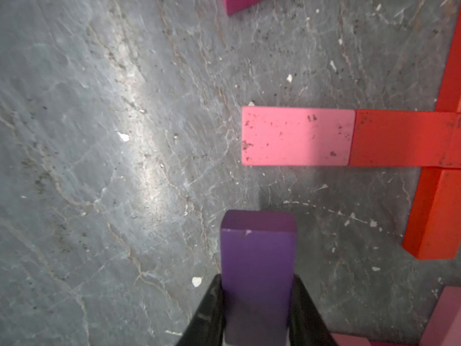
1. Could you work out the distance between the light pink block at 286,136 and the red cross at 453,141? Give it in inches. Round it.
4 inches
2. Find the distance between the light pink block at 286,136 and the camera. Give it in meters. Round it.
Roughly 0.10 meters from the viewpoint.
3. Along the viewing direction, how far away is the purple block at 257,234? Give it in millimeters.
Roughly 74 millimeters.
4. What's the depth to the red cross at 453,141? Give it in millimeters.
114 millimeters from the camera.
